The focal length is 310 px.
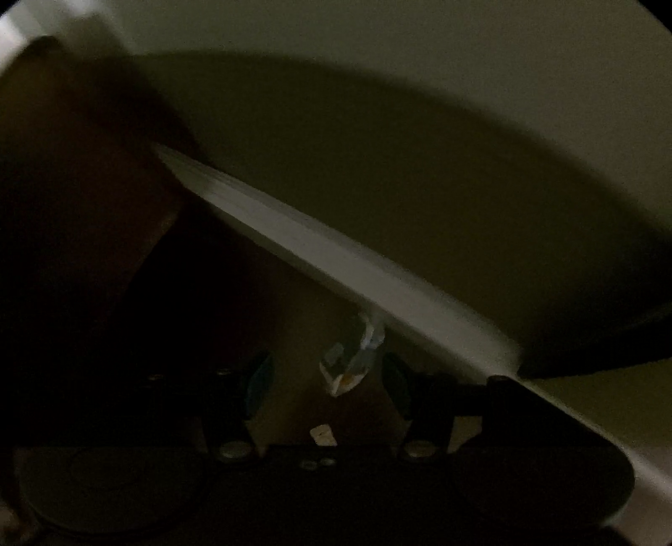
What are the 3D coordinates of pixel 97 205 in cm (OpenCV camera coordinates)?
(-29.4, -10.8, 29.8)

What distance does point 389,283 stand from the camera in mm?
360

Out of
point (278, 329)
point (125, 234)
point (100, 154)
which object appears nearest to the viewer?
point (100, 154)

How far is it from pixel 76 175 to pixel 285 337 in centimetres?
39.0

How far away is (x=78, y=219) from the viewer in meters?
0.28

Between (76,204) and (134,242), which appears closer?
(76,204)

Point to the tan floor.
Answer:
(294, 399)

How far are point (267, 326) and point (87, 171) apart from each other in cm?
36.2

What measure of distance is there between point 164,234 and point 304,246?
23.2 cm

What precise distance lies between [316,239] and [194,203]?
21.5 cm

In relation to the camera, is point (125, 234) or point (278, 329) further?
point (278, 329)

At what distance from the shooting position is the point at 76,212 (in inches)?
10.78

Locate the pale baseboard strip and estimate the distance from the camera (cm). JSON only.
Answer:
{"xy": [336, 261], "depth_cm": 38.2}

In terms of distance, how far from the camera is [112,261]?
362mm

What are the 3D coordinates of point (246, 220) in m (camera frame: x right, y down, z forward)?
(-0.119, -0.100, 0.424)

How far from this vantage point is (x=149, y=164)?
33.4 centimetres

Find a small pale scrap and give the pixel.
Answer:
(322, 437)

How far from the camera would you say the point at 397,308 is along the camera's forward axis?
0.35 metres

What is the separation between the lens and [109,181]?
0.967 feet

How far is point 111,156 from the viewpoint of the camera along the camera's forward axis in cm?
27.9
